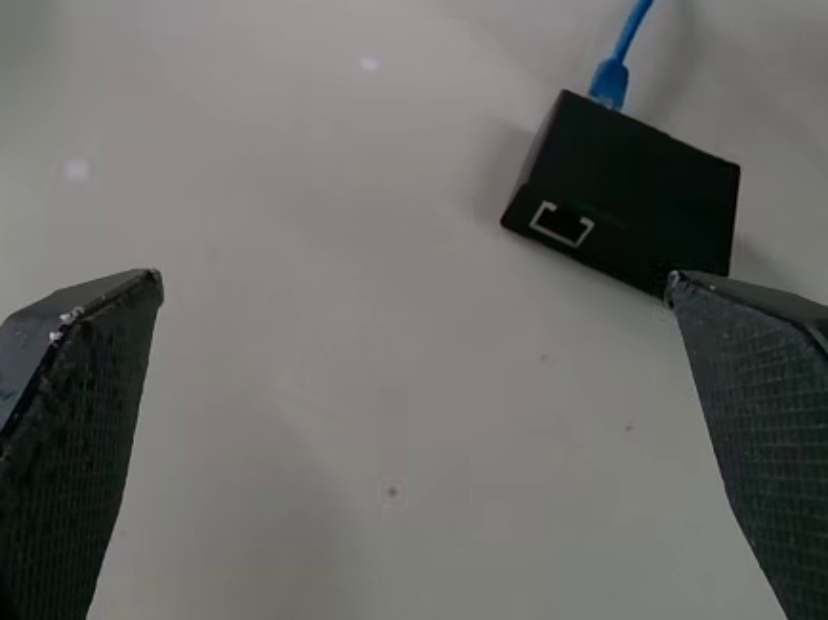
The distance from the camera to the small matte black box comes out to 197 mm.
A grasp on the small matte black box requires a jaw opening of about 57 mm.
